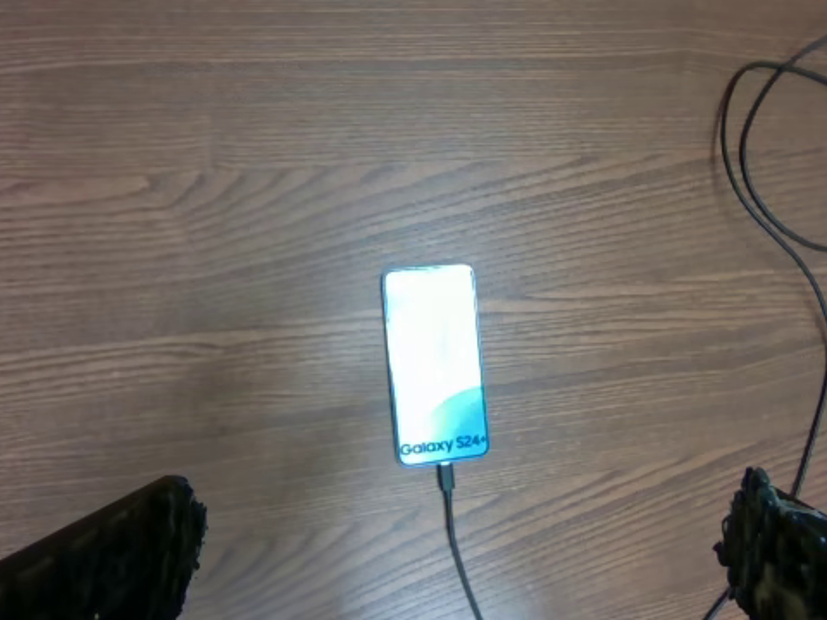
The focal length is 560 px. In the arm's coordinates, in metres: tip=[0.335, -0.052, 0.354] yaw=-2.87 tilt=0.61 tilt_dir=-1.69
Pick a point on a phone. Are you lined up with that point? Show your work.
Phone: pixel (429, 300)
Going straight down, the gripper lands at: (352, 396)
Error right in the picture ≈ 0.058 m
Error up in the picture ≈ 0.078 m
Picture right, in the arm's axes = (cos(yaw), sin(yaw)) = (cos(-2.87), sin(-2.87)) = (-0.963, -0.268)
Picture up, in the arm's axes = (-sin(yaw), cos(yaw)) = (0.268, -0.963)
Move = error right × picture right + error up × picture up = 0.058 × (-0.963, -0.268) + 0.078 × (0.268, -0.963) = (-0.035, -0.091) m
New position = tip + move = (0.335, -0.052) + (-0.035, -0.091) = (0.300, -0.143) m
Distance to move = √((-0.035)² + (-0.091)²) = 0.097 m
Lined up (within 0.02 m)? 0.097 ≥ 0.02, so no
